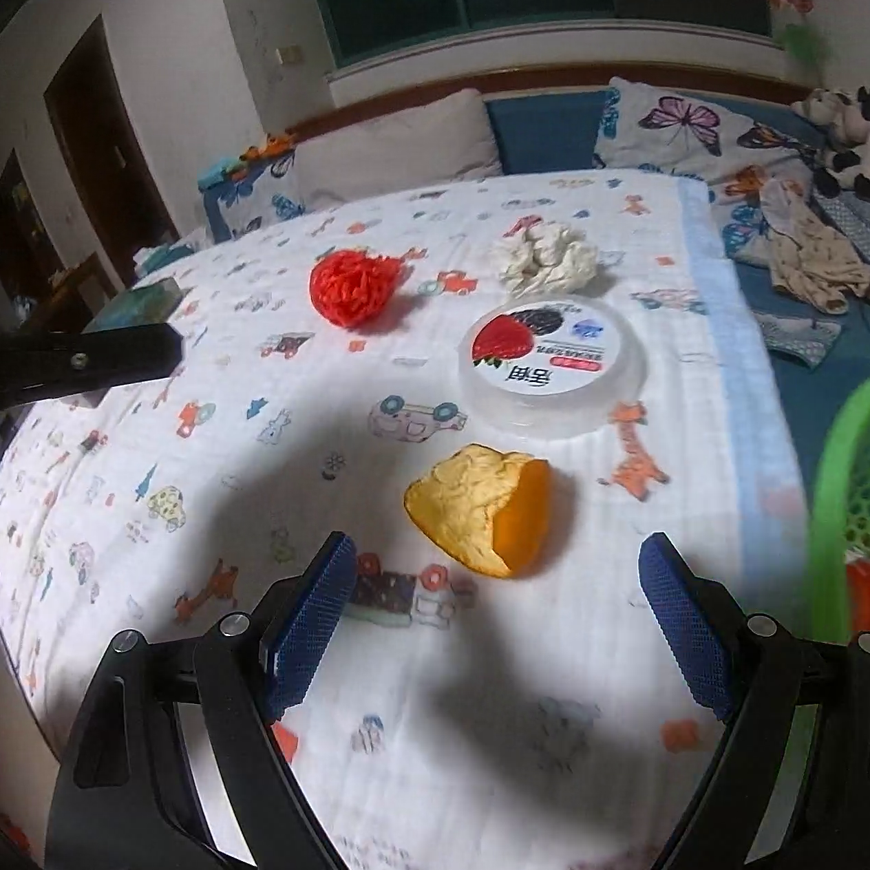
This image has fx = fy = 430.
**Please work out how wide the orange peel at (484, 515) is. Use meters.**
Somewhere near 0.054 m.

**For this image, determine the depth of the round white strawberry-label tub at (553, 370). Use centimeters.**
Estimated at 19.2 cm.

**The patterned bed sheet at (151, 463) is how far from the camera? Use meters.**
Around 0.232 m.

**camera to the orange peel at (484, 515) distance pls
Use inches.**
Looks like 5.5 in.

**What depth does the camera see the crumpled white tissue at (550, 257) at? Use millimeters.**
Looks like 234 mm.

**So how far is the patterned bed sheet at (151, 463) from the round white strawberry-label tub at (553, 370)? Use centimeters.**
About 28.6 cm, straight-line.

